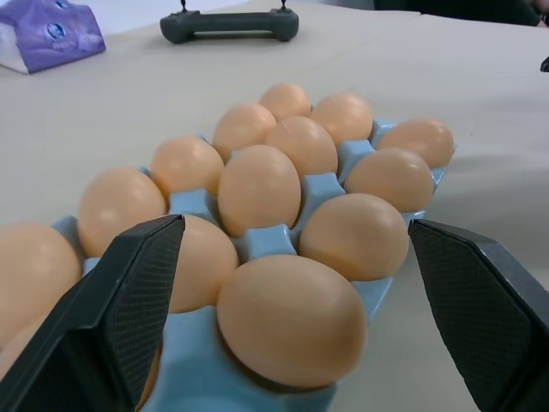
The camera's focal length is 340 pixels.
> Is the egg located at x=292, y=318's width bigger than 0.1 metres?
no
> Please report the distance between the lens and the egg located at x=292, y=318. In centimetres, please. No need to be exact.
Depth: 10 centimetres.
